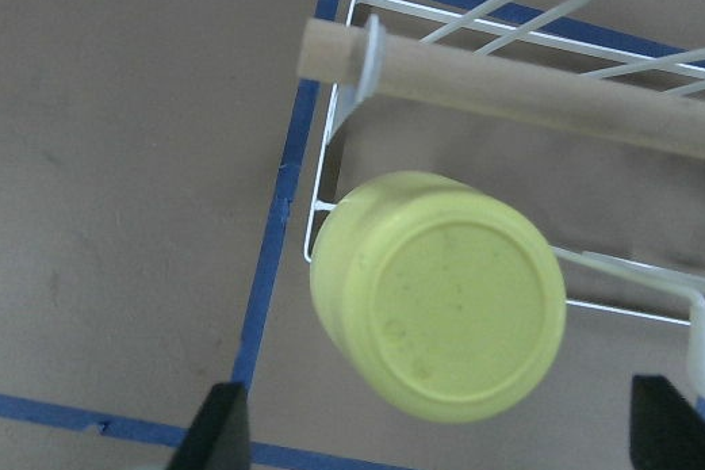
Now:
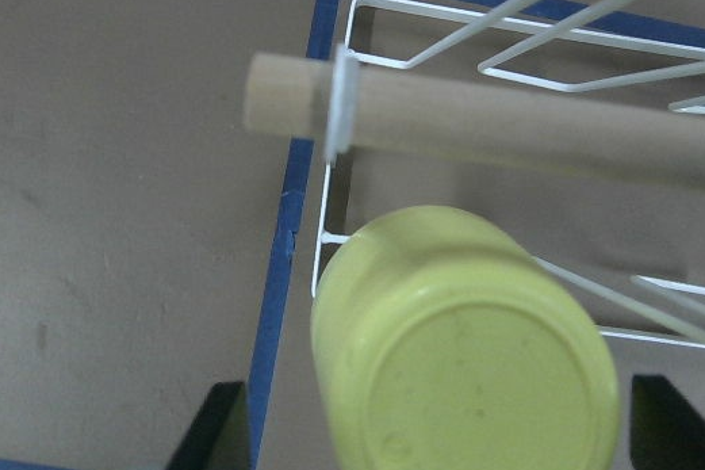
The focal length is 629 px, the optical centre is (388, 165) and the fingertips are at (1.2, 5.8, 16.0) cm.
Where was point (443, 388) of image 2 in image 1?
[432, 287]
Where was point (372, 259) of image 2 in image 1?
[374, 199]
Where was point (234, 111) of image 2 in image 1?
[243, 90]
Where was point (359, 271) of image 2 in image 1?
[363, 208]
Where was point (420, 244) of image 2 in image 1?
[413, 186]
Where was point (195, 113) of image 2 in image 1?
[207, 89]
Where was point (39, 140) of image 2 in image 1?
[63, 106]
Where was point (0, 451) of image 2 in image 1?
[8, 389]
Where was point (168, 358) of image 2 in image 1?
[169, 308]
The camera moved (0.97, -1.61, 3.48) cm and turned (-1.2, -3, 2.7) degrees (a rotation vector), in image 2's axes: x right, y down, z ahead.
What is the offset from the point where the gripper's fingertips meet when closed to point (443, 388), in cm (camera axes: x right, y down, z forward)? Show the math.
In image 1: (432, 287)
Lens distortion: small
Without the rotation = (432, 287) rotated by (1.2, 3, -2.7) degrees = (470, 271)
Disparity in y = 271 − 388 = -117 px
Pixels from centre = 271 − 165 = 106 px
Depth = (focal length × move down − pixels from centre × move ahead) ÷ disparity = (629 × (-1.61) − 106 × 3.48) ÷ (-117) = (-1012.69 − 368.88) ÷ (-117) = -1381.57 ÷ (-117) = 11.8 cm
Right of the camera = (x − centre x) × depth ÷ focal length = (443 − 388) × 11.8 ÷ 629 = 1.0 cm
Down from the camera = (y − centre y) × depth ÷ focal length = (388 − 165) × 11.8 ÷ 629 = 4.2 cm
Offset = (right, down, depth) − fingertips = (1.0, 4.2, 11.8) − (1.2, 5.8, 16.0) = (-0.2, -1.6, -4.2) cm
If I closed now, would that point be between the fingertips? no
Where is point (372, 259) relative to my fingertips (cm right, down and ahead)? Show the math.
In image 1: (374, 199)
Lens distortion: small
Without the rotation = (374, 199) rotated by (1.2, 3, -2.7) degrees = (408, 186)
Disparity in y = 186 − 259 = -73 px
Pixels from centre = 186 − 165 = 21 px
Depth = (focal length × move down − pixels from centre × move ahead) ÷ disparity = (629 × (-1.61) − 21 × 3.48) ÷ (-73) = (-1012.69 − 73.08) ÷ (-73) = -1085.77 ÷ (-73) = 14.9 cm
Right of the camera = (x − centre x) × depth ÷ focal length = (372 − 388) × 14.9 ÷ 629 = -0.4 cm
Down from the camera = (y − centre y) × depth ÷ focal length = (259 − 165) × 14.9 ÷ 629 = 2.2 cm
Offset = (right, down, depth) − fingertips = (-0.4, 2.2, 14.9) − (1.2, 5.8, 16.0) = (-1.6, -3.6, -1.1) cm
If I closed now, would that point be between the fingertips? no
